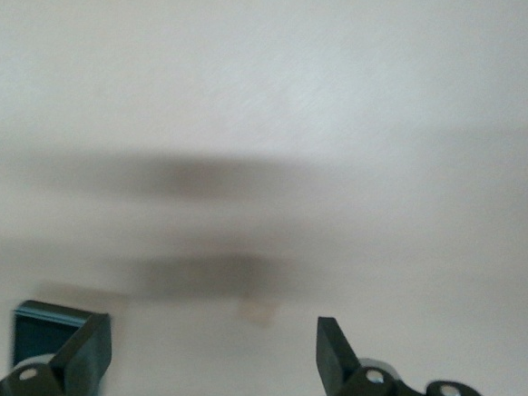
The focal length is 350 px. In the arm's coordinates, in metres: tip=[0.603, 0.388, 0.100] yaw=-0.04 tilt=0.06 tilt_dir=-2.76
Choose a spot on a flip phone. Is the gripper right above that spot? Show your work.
Flip phone: pixel (39, 333)
Going straight down, the gripper lands at: (232, 254)
Gap right in the picture ≈ -0.151 m
Gap up in the picture ≈ -0.061 m
Picture right, in the arm's axes = (cos(yaw), sin(yaw)) = (cos(-0.04), sin(-0.04)) = (0.999, -0.040)
Picture up, in the arm's axes = (-sin(yaw), cos(yaw)) = (0.040, 0.999)
Move = gap right * picture right + gap up * picture up = -0.151 * (0.999, -0.040) + (-0.061) * (0.040, 0.999) = (-0.153, -0.055) m
Target = tip + move = (0.603, 0.388) + (-0.153, -0.055) = (0.450, 0.333) m
Distance to move = sqrt((-0.153)^2 + (-0.055)^2) = 0.163 m
Lined up (within 0.02 m)? 0.163 >= 0.02, so no
